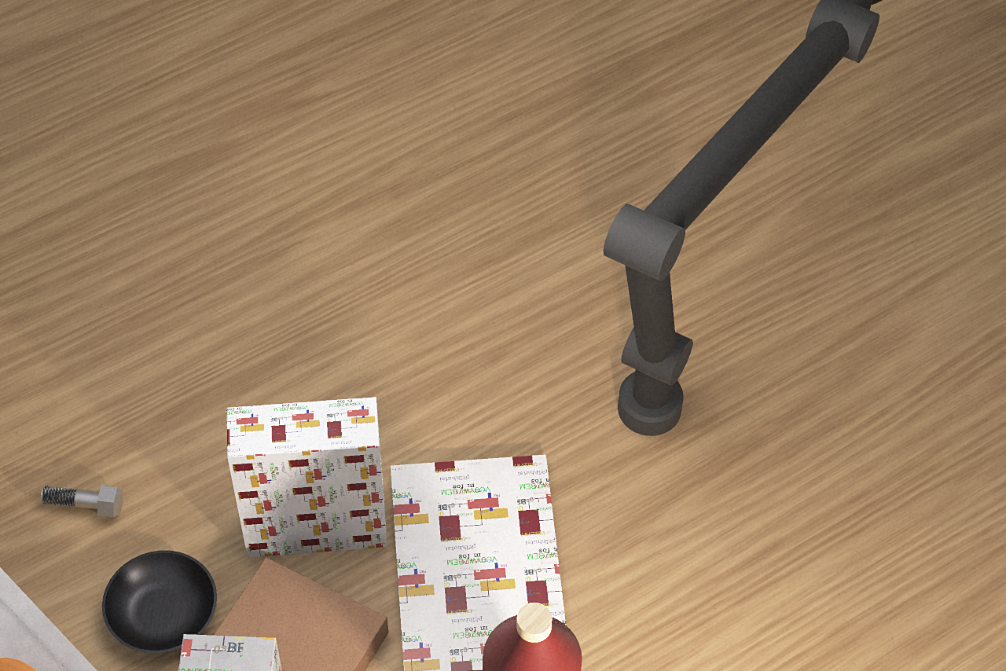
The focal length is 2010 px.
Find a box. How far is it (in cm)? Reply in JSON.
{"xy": [307, 476], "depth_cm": 196.3}
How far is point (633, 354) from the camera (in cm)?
208.3
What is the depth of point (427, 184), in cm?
237.0
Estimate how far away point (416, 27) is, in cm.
251.0
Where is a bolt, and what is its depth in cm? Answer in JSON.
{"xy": [86, 499], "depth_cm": 209.9}
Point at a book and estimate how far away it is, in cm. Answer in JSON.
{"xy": [471, 554], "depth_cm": 207.8}
